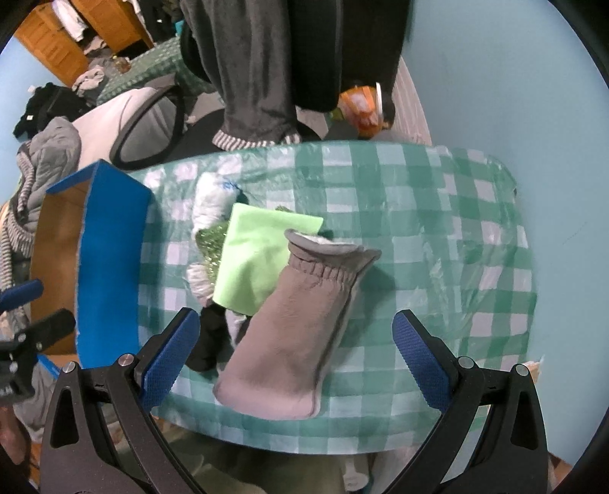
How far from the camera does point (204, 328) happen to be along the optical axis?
0.740 ft

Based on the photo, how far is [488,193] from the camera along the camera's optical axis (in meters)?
0.232

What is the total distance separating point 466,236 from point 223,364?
0.325 metres

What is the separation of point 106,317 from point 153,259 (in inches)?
4.22

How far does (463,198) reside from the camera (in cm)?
23.8

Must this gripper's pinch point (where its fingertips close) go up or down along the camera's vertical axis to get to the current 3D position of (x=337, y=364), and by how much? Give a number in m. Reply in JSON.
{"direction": "down", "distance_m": 0.090}

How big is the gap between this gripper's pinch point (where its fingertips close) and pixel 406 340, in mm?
62

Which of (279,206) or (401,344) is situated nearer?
(401,344)

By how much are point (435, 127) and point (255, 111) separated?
502mm

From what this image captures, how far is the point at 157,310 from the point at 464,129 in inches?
26.20

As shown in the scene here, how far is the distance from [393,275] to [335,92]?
34.0 centimetres

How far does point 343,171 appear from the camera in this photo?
269mm

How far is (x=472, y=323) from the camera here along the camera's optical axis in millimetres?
208

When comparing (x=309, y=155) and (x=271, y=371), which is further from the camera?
(x=309, y=155)

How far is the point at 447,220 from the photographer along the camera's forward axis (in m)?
0.237

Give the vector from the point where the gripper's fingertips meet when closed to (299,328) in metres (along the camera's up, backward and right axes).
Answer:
(-0.026, -0.042, 0.002)

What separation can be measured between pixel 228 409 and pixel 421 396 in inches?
9.08

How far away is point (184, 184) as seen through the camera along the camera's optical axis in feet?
0.981

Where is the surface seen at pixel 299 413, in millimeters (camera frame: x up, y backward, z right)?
(-178, -204, 5)

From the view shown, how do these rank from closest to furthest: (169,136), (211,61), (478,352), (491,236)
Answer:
(478,352) → (491,236) → (211,61) → (169,136)

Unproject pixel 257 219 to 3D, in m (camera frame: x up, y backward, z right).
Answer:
(0.026, -0.220, -0.035)

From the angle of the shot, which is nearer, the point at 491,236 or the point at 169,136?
the point at 491,236

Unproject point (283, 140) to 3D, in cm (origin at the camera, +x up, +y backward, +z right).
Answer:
(25.0, -51.4, -2.7)

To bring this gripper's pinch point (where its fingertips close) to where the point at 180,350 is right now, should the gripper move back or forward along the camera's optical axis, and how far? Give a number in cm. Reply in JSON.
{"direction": "back", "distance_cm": 4.2}

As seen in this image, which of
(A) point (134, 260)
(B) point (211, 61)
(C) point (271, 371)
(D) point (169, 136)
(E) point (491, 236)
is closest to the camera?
(C) point (271, 371)

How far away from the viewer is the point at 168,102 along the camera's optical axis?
3.184 feet

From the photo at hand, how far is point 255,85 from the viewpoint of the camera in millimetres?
449
